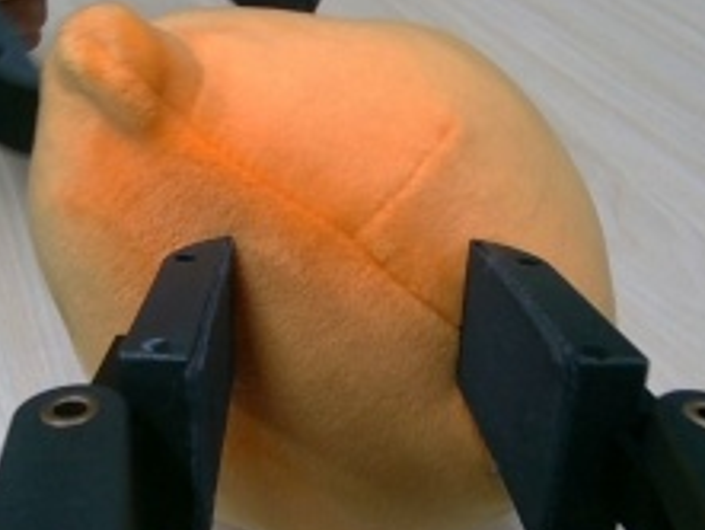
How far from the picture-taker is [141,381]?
0.07 meters

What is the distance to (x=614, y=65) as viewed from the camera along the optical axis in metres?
0.32

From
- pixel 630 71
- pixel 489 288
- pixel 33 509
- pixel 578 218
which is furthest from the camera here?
pixel 630 71

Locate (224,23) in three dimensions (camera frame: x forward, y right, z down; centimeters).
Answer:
(11.0, -2.1, -3.9)

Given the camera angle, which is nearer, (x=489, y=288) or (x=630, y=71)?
(x=489, y=288)

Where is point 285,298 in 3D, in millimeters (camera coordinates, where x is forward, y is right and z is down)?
(98, -10, 5)

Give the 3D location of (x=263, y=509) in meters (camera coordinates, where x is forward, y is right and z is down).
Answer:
(0.114, -0.015, 0.040)

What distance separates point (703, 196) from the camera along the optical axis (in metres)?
0.26

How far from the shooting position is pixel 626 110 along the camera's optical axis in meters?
0.30

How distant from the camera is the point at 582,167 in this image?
0.894ft

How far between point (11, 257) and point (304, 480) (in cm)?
17.6

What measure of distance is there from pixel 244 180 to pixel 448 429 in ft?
0.15

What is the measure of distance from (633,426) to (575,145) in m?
0.23

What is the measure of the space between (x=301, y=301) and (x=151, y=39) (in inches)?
1.62

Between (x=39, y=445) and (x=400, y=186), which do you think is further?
(x=400, y=186)

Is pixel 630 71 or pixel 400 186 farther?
pixel 630 71

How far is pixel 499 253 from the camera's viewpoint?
0.311ft

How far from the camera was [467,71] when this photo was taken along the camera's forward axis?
0.367 ft

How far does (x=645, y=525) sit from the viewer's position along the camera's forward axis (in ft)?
0.23

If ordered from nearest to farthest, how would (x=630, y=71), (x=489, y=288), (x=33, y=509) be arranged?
1. (x=33, y=509)
2. (x=489, y=288)
3. (x=630, y=71)

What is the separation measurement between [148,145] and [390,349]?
0.04m

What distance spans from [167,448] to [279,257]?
0.04 m

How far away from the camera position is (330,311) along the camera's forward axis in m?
0.10
